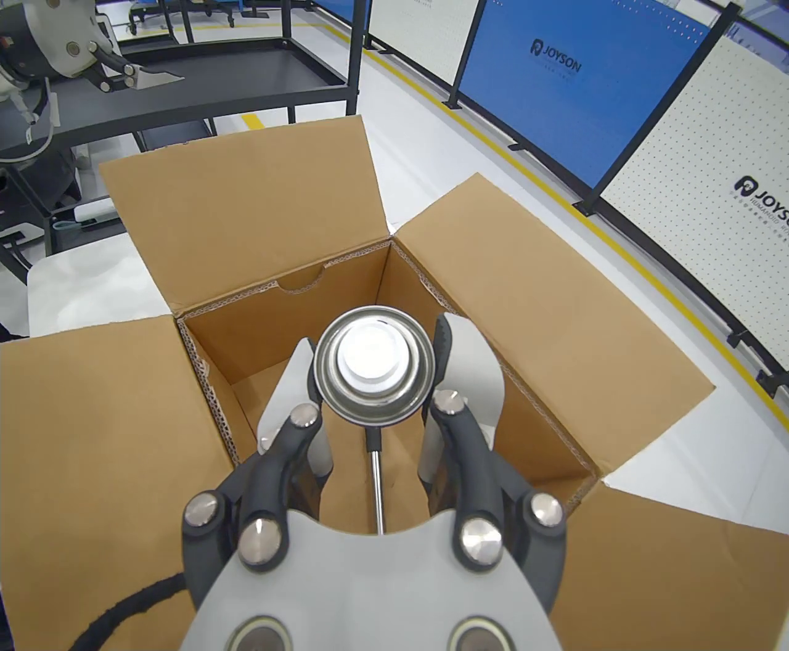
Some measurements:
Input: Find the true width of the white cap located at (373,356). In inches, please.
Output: I'd estimate 0.9 inches.
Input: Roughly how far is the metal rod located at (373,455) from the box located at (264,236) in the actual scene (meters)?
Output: Looks like 0.259 meters.
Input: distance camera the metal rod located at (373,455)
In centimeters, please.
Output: The metal rod located at (373,455) sits about 34.3 centimeters away.
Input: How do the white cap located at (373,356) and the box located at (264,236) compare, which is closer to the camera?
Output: The white cap is the nearer one.
